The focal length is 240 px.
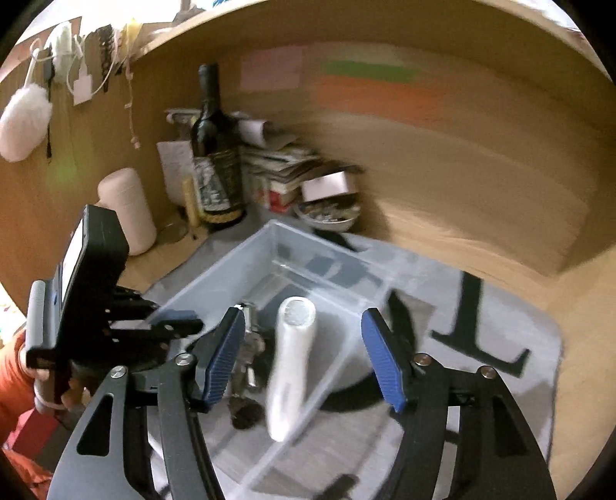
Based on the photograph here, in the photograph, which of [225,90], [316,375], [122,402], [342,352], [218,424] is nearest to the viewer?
[122,402]

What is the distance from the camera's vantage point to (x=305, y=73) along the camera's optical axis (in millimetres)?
325

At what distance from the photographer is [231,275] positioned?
258mm

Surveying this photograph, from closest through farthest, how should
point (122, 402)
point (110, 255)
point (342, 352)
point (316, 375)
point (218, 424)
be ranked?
point (122, 402) → point (110, 255) → point (218, 424) → point (316, 375) → point (342, 352)

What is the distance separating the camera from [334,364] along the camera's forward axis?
230mm

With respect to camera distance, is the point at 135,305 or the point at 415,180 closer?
the point at 135,305

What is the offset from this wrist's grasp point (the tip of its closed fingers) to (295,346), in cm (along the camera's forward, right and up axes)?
(8.3, -0.7, -4.9)

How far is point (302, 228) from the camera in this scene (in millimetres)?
371

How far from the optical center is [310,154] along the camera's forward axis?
389 mm

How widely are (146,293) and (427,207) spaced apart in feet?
1.523

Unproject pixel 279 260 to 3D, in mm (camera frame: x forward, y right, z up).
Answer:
(323, -31, -6)

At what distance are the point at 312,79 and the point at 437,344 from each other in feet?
1.461

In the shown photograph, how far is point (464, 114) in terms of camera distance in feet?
0.781

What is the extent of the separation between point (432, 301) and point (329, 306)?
14.6 centimetres

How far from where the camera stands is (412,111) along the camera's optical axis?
281 mm

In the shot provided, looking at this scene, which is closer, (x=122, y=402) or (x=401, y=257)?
(x=122, y=402)

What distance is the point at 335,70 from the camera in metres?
0.299

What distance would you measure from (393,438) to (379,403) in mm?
42

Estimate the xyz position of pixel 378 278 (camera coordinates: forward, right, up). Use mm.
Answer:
(250, 83, -25)

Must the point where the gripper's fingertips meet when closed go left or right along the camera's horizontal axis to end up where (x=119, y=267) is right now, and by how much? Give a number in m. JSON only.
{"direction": "left", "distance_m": 0.104}

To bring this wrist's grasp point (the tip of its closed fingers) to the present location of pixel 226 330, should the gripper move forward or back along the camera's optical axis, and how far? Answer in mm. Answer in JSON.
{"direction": "back", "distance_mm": 32}

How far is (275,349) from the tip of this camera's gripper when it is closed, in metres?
0.118

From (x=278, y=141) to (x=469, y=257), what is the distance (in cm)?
40.5

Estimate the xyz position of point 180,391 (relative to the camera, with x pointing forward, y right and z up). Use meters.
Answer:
(0.059, -0.038, -0.043)

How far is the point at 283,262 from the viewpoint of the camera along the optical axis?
32.2cm

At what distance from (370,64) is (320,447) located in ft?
1.593

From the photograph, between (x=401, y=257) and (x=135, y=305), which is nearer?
(x=135, y=305)
